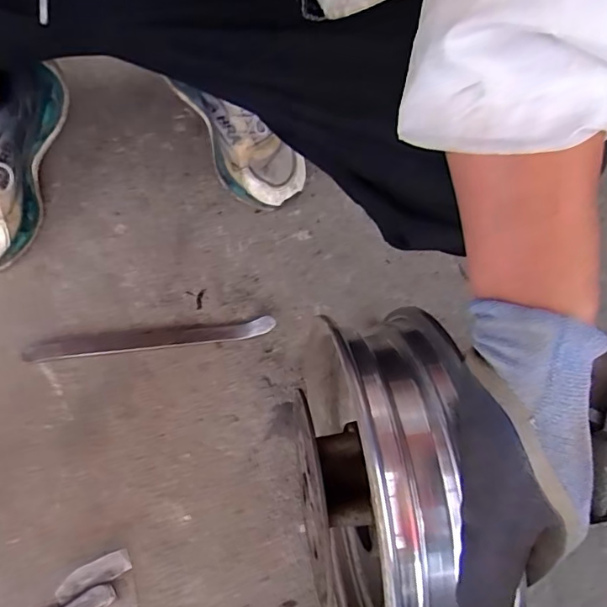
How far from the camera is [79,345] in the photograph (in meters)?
0.526

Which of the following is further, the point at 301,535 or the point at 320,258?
the point at 320,258

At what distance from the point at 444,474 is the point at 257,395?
0.284 metres

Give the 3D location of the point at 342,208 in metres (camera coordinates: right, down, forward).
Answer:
(0.047, -0.116, 0.601)

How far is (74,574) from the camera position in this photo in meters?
0.426

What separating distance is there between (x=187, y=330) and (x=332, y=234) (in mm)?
205

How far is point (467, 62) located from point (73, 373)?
0.468 metres

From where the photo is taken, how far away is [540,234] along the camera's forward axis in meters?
0.227

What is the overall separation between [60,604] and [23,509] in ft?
0.315

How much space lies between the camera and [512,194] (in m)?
0.246

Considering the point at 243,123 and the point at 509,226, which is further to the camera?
the point at 243,123

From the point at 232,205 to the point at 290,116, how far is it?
25.2 cm

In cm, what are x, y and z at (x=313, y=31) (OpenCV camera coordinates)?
(0.6, -17.7, 32.5)

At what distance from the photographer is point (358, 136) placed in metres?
0.321

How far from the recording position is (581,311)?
20.2cm

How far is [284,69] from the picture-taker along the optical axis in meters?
0.342

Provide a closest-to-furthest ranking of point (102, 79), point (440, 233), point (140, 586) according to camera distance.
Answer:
point (440, 233), point (140, 586), point (102, 79)

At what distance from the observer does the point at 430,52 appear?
10.10 inches

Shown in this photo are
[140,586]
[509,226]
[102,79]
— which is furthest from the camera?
[102,79]

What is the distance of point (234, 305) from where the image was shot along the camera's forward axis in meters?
0.551

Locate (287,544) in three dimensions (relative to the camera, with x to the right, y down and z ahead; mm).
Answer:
(-16, 234, 467)

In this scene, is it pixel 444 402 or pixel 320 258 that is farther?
pixel 320 258

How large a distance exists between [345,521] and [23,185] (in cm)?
49.9
